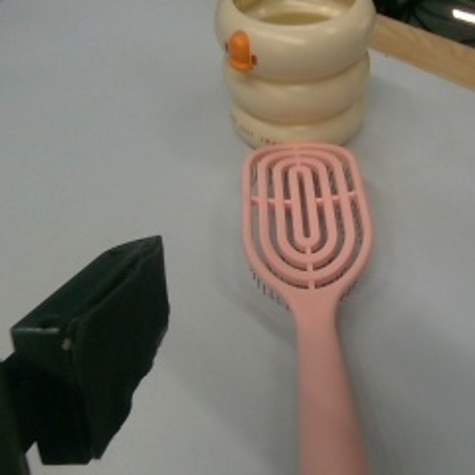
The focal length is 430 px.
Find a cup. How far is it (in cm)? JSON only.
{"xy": [295, 64], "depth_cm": 25.2}
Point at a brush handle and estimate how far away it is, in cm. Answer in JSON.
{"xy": [323, 377], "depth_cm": 19.8}
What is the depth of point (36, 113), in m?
0.356
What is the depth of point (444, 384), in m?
0.221
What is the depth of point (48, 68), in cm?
39.5
